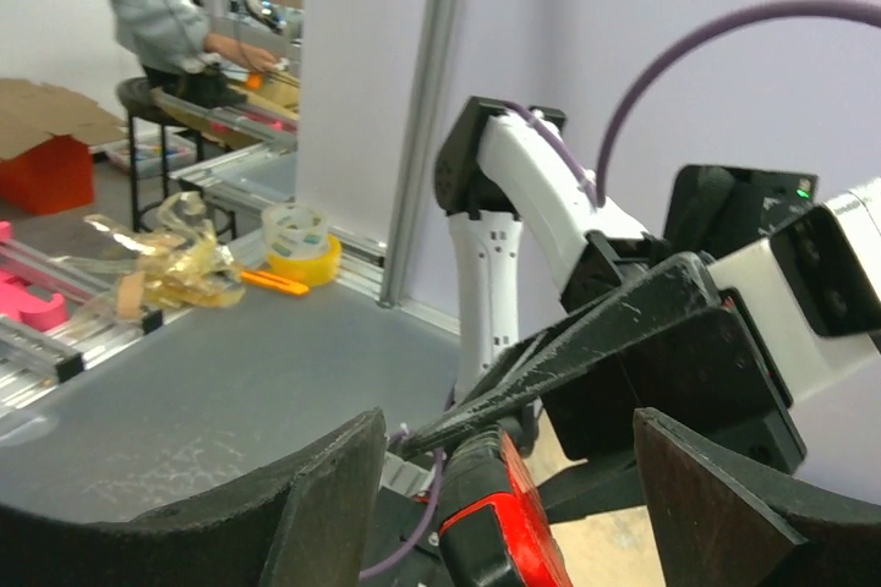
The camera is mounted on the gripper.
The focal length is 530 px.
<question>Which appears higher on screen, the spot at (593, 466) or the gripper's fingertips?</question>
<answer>In the 2D image, the gripper's fingertips appear higher than the spot at (593, 466).</answer>
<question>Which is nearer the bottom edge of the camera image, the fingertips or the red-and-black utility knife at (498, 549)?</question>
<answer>The red-and-black utility knife at (498, 549) is nearer the bottom of the camera image than the fingertips.</answer>
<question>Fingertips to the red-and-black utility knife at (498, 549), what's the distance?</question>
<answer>5.1cm from the fingertips.</answer>
